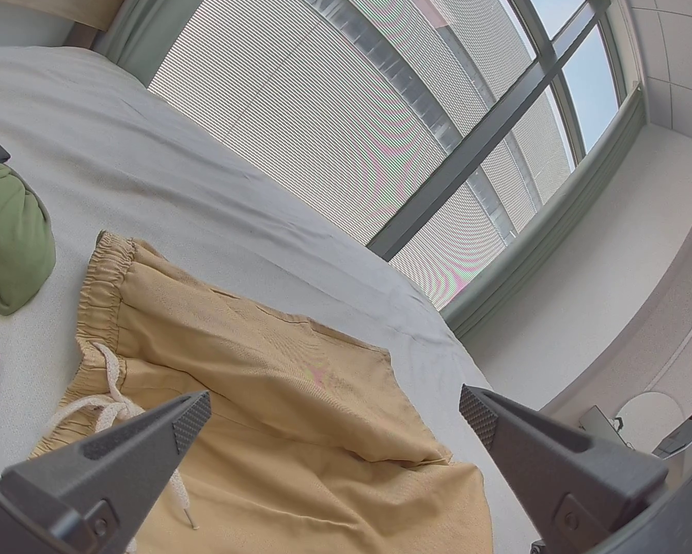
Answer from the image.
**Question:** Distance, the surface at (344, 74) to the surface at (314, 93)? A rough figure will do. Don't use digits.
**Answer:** sixteen centimetres

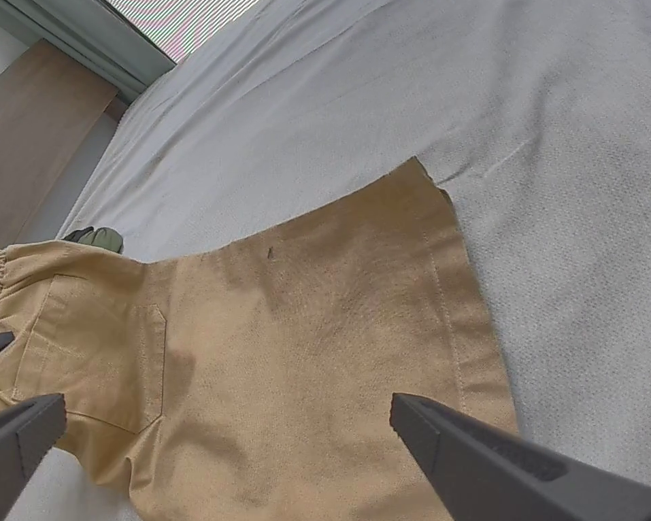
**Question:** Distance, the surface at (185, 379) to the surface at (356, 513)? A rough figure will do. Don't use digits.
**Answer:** sixteen centimetres

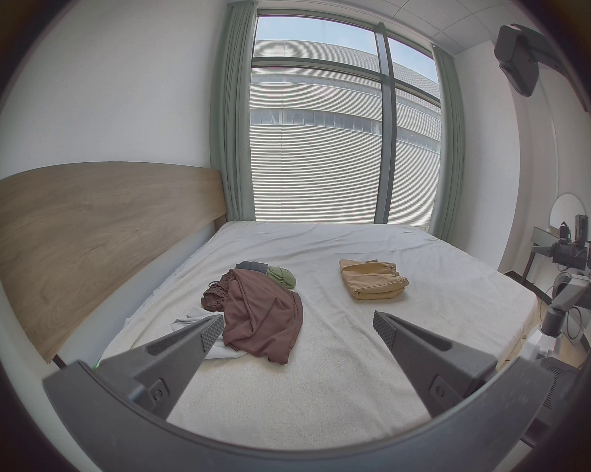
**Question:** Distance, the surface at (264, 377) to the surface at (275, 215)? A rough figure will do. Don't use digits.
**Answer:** one hundred forty centimetres

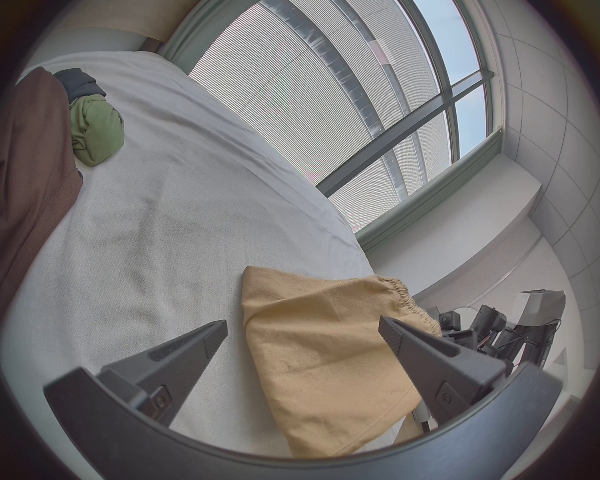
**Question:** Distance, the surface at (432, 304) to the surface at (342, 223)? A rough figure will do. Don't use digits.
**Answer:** one hundred ninety-two centimetres

